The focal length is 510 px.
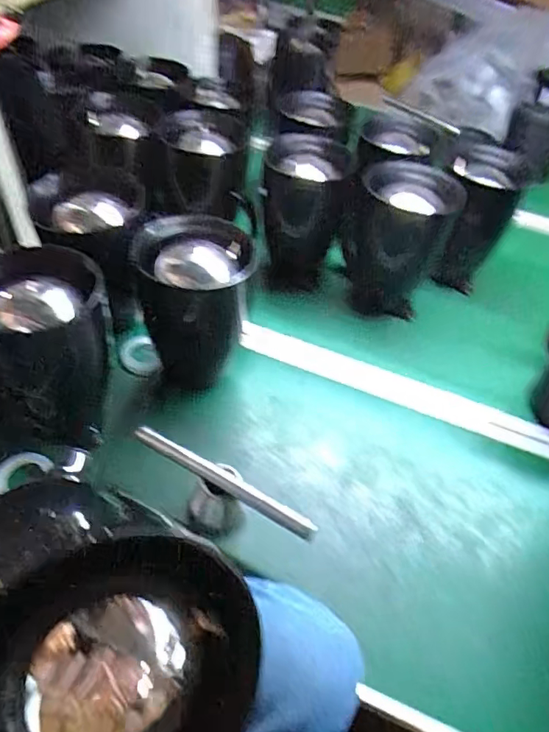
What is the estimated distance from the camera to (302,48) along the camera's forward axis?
1.245m

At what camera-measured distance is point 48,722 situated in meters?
0.206

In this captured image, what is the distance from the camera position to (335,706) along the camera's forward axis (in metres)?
0.344

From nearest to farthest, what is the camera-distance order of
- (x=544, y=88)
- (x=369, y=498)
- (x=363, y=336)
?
1. (x=369, y=498)
2. (x=363, y=336)
3. (x=544, y=88)

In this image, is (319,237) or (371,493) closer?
(371,493)

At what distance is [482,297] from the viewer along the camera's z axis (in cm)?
86.9

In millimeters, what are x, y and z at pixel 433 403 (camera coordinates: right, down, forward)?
(209, 50, 668)

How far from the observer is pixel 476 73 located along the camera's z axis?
1.719m

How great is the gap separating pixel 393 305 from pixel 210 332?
33.5 cm

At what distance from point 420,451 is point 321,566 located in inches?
7.55

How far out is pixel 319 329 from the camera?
92.9 cm

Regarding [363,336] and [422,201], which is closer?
[422,201]

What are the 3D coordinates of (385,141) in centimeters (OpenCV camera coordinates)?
(18.2, -36.8, 83.2)

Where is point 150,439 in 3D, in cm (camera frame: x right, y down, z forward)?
(-12.5, 7.4, 51.2)

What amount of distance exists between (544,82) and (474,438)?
1.717 metres

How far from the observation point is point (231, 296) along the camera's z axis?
603 millimetres

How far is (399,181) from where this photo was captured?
720mm

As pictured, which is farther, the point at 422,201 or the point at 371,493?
the point at 422,201

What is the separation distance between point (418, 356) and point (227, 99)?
1.795ft

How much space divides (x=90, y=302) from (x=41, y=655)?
0.340 metres

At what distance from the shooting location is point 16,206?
0.638 m

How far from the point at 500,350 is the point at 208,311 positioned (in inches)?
22.51

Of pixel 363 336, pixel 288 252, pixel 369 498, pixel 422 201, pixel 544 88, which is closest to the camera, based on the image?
pixel 369 498
